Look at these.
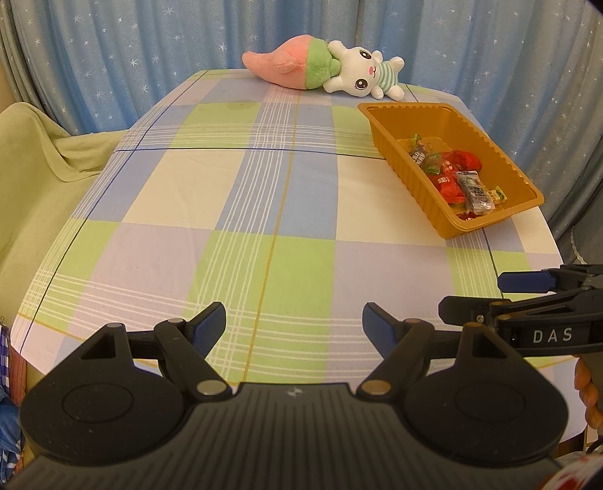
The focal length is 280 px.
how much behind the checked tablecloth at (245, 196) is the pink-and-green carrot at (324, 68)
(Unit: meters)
0.148 metres
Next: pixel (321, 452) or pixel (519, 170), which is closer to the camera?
pixel (321, 452)
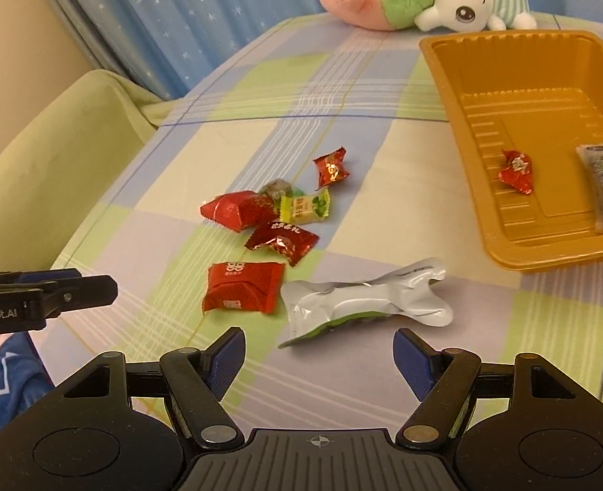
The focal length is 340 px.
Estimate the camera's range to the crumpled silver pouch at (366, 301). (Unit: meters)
0.202 metres
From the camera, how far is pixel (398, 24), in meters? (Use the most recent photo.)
0.442 metres
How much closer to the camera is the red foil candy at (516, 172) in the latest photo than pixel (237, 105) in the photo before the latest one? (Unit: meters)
0.318 metres
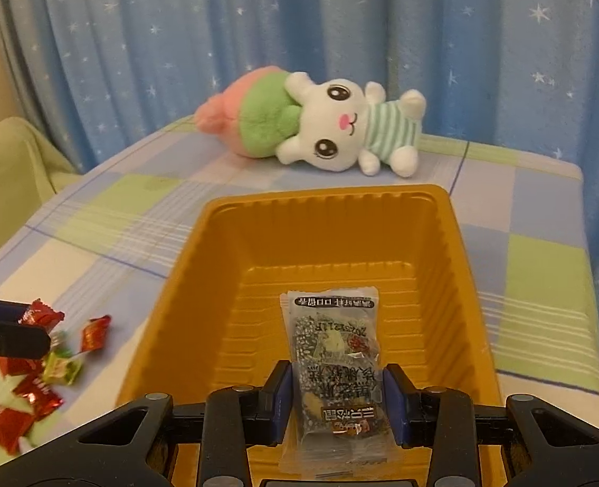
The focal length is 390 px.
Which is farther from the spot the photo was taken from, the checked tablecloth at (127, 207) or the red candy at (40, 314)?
the checked tablecloth
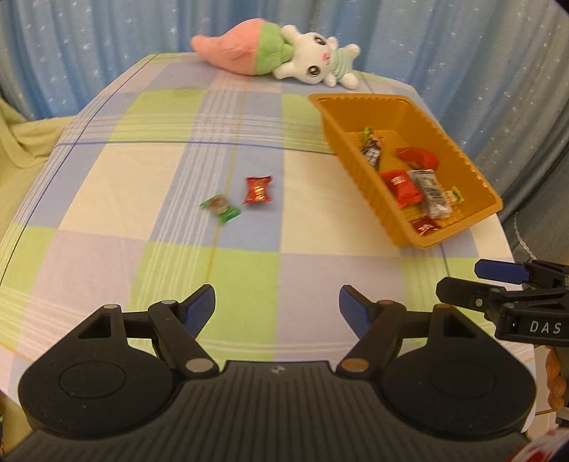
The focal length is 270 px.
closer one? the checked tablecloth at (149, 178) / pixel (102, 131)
the checked tablecloth at (149, 178)
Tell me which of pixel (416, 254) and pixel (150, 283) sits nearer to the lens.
pixel (150, 283)
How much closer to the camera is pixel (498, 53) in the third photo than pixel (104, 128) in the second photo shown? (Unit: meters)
0.619 metres
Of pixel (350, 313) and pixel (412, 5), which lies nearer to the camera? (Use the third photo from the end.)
pixel (350, 313)
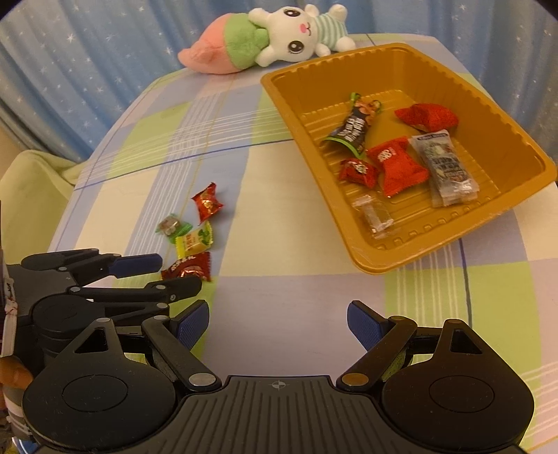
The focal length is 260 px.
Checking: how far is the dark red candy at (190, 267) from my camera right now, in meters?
0.233 metres
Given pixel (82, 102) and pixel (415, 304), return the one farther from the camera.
pixel (82, 102)
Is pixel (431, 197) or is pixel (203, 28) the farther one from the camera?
pixel (203, 28)
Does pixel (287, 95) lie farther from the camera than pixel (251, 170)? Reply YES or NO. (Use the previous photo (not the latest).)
YES
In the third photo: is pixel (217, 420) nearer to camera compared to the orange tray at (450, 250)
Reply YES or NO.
YES
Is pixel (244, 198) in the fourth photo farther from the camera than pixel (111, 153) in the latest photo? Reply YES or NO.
NO
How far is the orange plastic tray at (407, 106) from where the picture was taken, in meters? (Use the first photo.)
0.425 metres
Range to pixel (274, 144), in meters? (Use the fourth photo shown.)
0.388 metres
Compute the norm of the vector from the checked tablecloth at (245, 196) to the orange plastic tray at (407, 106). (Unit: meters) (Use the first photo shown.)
0.319 metres
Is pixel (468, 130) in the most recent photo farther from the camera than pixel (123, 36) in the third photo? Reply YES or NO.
NO
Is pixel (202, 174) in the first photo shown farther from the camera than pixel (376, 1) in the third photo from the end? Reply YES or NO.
NO
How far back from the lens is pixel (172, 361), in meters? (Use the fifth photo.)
0.063 metres
